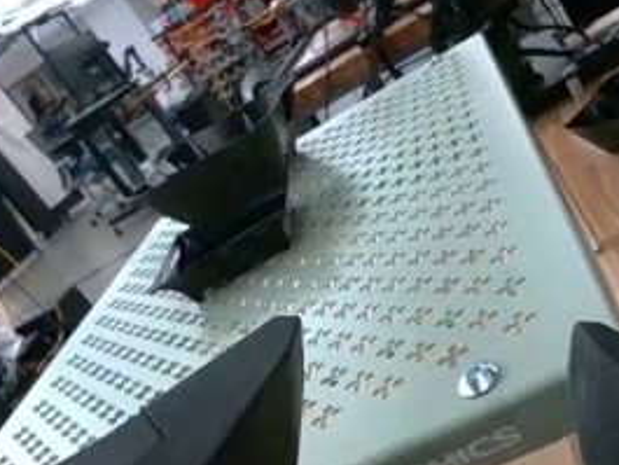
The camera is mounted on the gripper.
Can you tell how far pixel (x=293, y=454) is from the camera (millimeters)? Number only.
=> 98
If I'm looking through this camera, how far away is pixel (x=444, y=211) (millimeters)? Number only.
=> 244
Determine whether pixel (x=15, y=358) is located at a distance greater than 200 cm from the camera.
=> yes
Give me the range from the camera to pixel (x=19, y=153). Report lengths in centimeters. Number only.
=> 420.3
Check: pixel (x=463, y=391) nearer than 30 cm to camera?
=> yes
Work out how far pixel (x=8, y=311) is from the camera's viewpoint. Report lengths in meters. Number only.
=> 3.907
